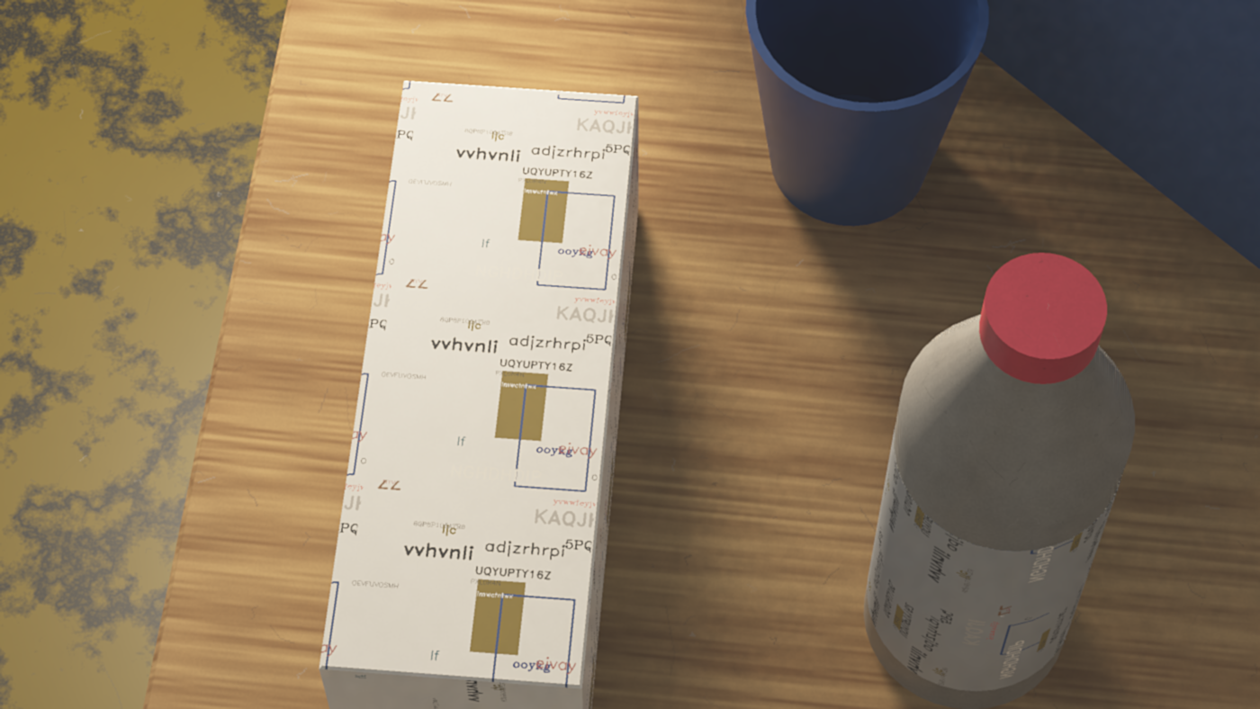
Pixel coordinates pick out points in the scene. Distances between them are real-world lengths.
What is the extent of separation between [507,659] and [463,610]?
0.02 metres

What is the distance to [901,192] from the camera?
2.960 feet

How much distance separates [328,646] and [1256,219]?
33.2 centimetres

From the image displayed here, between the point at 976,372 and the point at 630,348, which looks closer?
the point at 976,372

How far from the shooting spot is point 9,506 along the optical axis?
153.7 cm

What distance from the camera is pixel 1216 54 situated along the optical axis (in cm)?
84.8

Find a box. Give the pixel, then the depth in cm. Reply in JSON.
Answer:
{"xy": [488, 405], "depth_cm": 81.1}

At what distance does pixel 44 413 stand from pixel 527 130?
77.4cm

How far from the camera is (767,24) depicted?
34.64 inches

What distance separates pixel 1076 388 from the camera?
69.8 centimetres

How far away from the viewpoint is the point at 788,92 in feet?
2.78

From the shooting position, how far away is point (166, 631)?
849 millimetres

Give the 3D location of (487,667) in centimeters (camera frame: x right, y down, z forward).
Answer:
(-4.0, 8.7, 77.2)

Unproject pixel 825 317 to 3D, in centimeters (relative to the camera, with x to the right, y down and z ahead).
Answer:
(6.3, -1.2, 90.1)

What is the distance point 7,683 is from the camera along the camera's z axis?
1487 mm

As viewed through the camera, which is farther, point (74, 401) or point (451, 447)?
point (74, 401)

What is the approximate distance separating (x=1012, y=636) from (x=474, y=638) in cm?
15.2

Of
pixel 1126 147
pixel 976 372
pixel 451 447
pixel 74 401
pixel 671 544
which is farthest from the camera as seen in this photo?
pixel 74 401
